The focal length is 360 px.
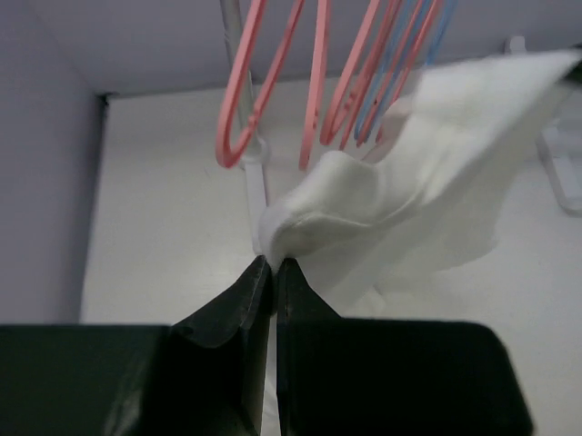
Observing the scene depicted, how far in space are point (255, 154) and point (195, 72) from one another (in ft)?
0.78

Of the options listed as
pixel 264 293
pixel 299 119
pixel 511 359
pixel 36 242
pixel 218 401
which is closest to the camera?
pixel 511 359

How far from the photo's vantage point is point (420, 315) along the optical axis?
0.52 m

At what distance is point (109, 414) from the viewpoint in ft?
0.10

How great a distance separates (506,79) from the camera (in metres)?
0.18

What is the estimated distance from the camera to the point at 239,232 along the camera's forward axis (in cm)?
58.7

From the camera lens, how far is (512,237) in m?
0.56

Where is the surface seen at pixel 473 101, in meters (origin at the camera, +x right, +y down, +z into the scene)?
(0.096, -0.064, 0.183)

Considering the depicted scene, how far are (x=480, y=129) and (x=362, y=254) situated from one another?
9.0 centimetres

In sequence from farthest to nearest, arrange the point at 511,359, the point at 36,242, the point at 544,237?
the point at 544,237 → the point at 36,242 → the point at 511,359

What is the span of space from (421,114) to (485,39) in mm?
663

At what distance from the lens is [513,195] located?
58.5cm

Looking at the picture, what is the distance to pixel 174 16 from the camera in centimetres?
58.4

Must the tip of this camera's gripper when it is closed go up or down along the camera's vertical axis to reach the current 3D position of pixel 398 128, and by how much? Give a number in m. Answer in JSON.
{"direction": "up", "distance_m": 0.067}

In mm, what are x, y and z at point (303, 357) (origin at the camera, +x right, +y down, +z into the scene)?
(2, 16, 41)

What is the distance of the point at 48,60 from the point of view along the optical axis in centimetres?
58.3

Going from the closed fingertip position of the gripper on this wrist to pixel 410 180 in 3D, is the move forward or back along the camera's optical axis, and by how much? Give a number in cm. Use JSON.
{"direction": "forward", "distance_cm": 2.9}

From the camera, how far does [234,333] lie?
7.3 centimetres

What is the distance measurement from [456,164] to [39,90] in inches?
24.91

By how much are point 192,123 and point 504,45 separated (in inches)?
24.92

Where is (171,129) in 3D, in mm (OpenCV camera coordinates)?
(-220, -179, 671)

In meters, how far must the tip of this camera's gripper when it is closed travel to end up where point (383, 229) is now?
0.06

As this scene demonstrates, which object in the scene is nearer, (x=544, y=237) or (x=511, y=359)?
(x=511, y=359)

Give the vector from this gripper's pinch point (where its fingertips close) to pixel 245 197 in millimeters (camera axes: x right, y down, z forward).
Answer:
(-66, -62, 460)

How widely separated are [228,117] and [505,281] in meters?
0.49

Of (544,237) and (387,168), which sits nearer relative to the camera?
(387,168)
